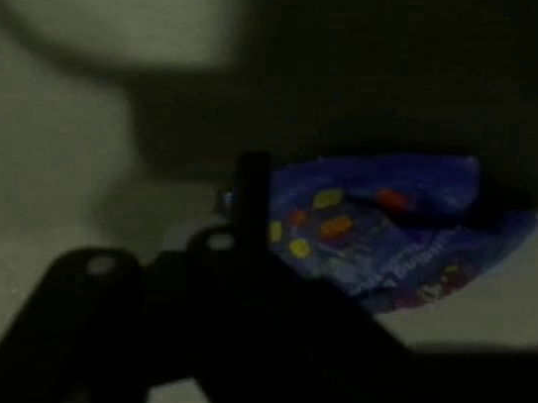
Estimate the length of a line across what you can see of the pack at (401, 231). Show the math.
Actual size: about 4.0 cm
Edges: (399, 152), (403, 308)
Size in pixels = sqrt((403 - 399)^2 + (308 - 152)^2) = 156 px
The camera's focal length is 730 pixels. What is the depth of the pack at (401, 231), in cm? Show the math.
Distance = focal length * actual size / size in pixels = 730 * 4.0 / 156 = 18.7 cm
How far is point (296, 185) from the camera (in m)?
0.187
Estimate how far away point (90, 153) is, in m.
0.200
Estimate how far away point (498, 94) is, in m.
0.182
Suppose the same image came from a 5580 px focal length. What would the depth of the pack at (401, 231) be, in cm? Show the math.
Distance = focal length * actual size / size in pixels = 5580 * 4.0 / 156 = 143.1 cm
